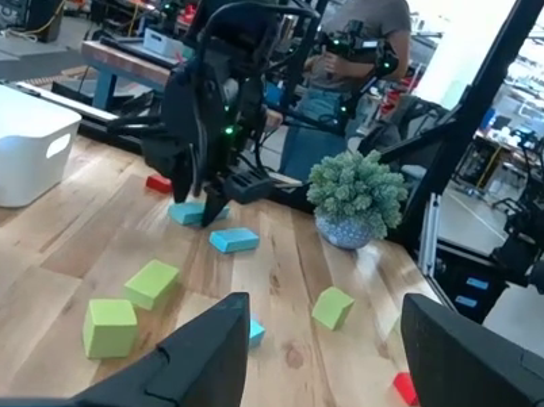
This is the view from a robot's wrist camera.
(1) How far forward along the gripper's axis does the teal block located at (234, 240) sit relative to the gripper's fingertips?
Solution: 41.3 centimeters.
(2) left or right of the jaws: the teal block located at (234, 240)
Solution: Left.
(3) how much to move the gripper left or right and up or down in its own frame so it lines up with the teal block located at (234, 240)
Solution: 8.5 centimeters left / 13.0 centimeters down.
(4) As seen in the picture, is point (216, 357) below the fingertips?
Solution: Yes.
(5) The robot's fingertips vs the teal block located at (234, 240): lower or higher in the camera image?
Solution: Lower.
